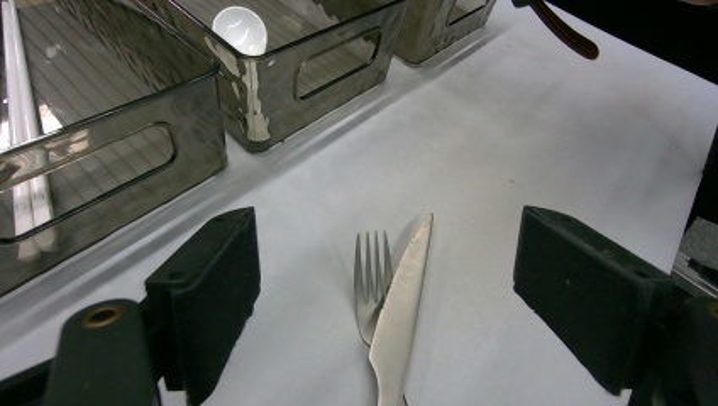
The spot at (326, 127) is 0.000 m above the table.
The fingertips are 0.105 m off the table.
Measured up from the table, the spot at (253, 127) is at 0.026 m.
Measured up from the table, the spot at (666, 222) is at 0.000 m.
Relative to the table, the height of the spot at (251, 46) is 0.016 m.
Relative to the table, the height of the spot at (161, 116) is 0.065 m.
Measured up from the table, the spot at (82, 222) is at 0.023 m.
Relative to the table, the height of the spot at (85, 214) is 0.028 m.
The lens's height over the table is 0.197 m.
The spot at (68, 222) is 0.028 m above the table.
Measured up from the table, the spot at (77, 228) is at 0.022 m.
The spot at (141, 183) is 0.029 m above the table.
